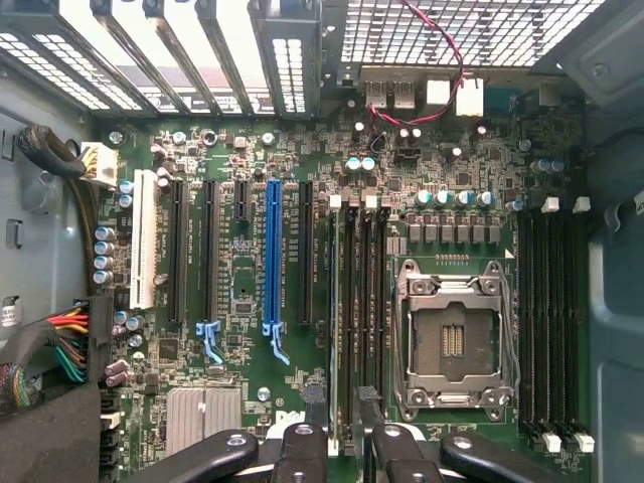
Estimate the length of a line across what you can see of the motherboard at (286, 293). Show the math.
Physical size: about 27.7 cm
Edges: (114, 294), (541, 292)
Size in the image = sqrt((541 - 114)^2 + (294 - 292)^2) = 427 px
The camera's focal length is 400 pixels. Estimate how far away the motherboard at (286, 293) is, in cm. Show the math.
Depth = focal length * physical size / size in the image = 400 * 27.7 / 427 = 25.9 cm
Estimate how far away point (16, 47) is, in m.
0.177
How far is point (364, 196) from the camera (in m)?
0.259
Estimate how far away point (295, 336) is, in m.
0.257
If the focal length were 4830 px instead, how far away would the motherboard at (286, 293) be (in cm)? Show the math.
Depth = focal length * physical size / size in the image = 4830 * 27.7 / 427 = 313.3 cm
